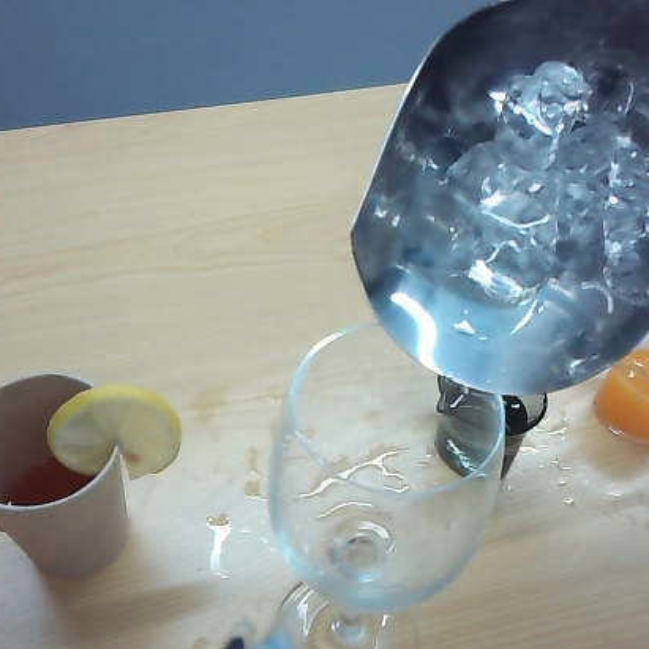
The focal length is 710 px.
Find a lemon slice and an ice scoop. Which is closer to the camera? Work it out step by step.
Lemon slice: pixel (127, 417), depth ~ 32.3 cm
Ice scoop: pixel (580, 150), depth ~ 23.7 cm
Comparison: 23.7 < 32.3
Answer: ice scoop
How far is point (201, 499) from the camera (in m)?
0.415
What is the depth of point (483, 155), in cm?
23.7
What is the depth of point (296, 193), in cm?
60.1
